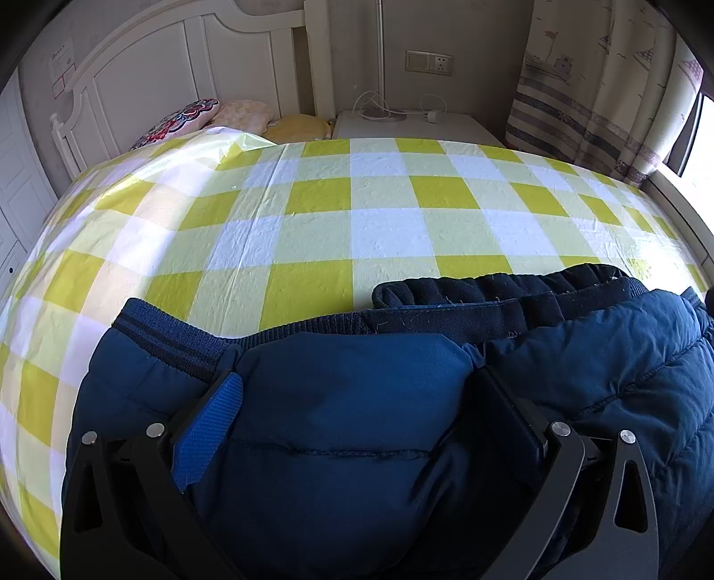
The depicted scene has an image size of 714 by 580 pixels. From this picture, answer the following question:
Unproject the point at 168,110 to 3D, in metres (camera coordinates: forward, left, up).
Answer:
(0.736, 0.771, 0.753)

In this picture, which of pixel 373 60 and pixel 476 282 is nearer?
pixel 476 282

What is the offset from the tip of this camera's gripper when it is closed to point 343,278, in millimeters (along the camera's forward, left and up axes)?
(51, 9, 46)

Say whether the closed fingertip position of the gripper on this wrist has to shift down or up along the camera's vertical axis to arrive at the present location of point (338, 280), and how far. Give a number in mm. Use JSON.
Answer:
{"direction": "up", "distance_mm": 44}

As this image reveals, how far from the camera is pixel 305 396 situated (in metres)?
0.098

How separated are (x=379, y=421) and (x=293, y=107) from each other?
42.14 inches

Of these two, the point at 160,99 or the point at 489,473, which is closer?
the point at 489,473

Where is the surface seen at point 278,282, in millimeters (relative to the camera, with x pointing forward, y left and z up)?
(181, 54, 9)

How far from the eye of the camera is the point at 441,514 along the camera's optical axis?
7.3 cm

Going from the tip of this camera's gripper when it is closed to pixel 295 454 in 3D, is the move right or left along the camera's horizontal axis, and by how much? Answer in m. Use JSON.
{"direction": "left", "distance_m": 0.022}

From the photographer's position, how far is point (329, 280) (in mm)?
181

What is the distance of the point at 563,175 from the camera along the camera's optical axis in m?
0.290

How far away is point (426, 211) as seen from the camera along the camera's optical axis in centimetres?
22.2

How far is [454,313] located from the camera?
12.7 cm

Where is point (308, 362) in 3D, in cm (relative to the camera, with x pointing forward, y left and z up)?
(10.6, 1.9, -2.6)

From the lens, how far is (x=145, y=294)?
18.0cm

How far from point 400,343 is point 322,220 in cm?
14.3

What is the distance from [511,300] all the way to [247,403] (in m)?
0.136

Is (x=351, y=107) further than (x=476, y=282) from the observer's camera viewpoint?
Yes

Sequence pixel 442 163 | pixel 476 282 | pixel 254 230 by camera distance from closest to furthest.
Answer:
pixel 476 282, pixel 254 230, pixel 442 163

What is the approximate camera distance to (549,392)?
0.305ft

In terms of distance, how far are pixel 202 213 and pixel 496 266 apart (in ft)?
0.891

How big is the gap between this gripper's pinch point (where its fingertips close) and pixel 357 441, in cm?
4.5

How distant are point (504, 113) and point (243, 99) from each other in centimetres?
102.2

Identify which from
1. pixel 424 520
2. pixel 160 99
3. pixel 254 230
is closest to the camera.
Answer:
pixel 424 520

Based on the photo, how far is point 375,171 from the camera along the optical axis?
0.865 feet

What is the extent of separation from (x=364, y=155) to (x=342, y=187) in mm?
73
